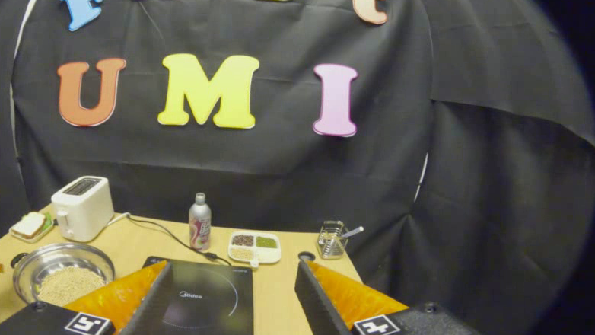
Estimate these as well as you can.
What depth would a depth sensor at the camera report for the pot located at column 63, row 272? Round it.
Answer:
Relative to the camera, the pot located at column 63, row 272 sits at a depth of 35 cm.
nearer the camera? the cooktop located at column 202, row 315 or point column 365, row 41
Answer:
Weighing the cooktop located at column 202, row 315 against point column 365, row 41 for camera distance, the nearer is the cooktop located at column 202, row 315.
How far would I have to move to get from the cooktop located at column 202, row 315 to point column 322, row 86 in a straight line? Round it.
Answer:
Going straight from the cooktop located at column 202, row 315 to point column 322, row 86 covers 87 cm.
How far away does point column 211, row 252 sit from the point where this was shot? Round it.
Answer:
The depth at point column 211, row 252 is 67 cm.
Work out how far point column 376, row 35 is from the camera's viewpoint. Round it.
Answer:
The depth at point column 376, row 35 is 86 cm.
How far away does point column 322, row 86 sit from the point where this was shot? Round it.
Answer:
The distance from the camera to point column 322, row 86 is 87 cm.
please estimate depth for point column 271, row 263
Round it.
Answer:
The estimated depth of point column 271, row 263 from the camera is 66 cm.
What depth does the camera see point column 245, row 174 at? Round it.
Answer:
Seen from the camera, point column 245, row 174 lies at a depth of 89 cm.
